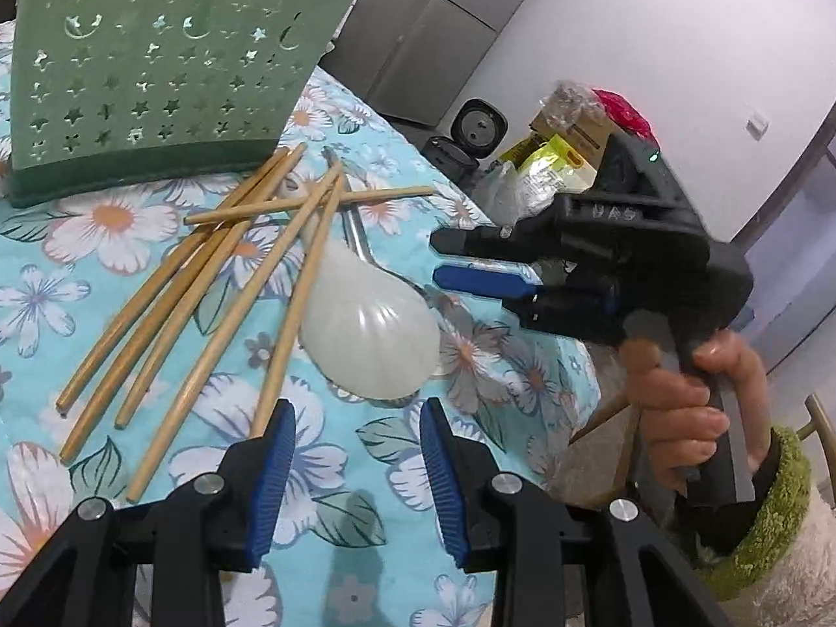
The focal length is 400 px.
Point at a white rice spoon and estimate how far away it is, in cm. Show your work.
Location: (370, 327)
Edge pixels: (309, 294), (433, 373)
Apparent size = sqrt((433 - 309)^2 + (373 - 294)^2) = 147 px
True size: about 7.2 cm
Depth = focal length * true size / apparent size = 400 * 7.2 / 147 = 19.6 cm
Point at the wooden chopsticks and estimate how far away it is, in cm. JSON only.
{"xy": [175, 302], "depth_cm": 15.8}
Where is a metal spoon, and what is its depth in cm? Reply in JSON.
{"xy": [359, 230], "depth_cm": 25.6}
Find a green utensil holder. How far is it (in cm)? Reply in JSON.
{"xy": [160, 73], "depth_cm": 15.4}
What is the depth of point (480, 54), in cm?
184.5
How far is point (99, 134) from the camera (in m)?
0.16
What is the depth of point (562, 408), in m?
0.25
